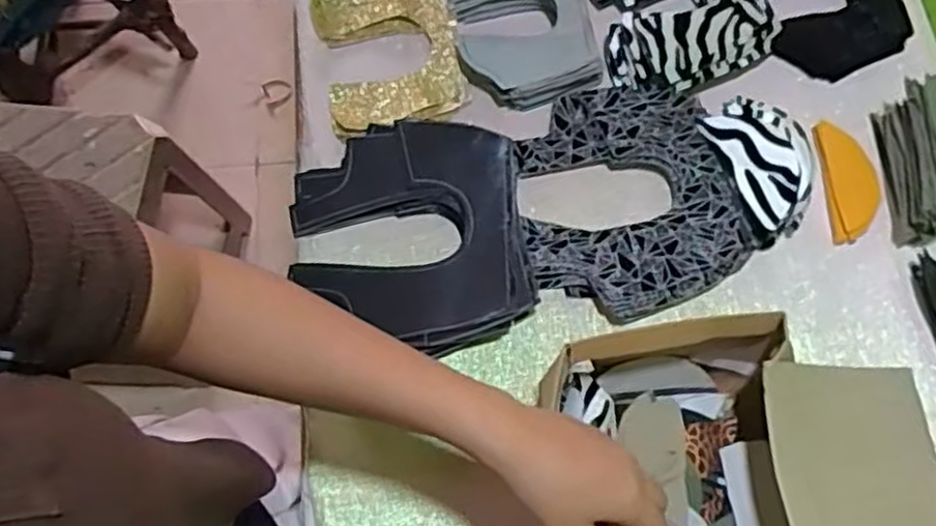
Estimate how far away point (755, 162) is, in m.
0.61
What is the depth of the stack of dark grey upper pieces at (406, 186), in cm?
62.3
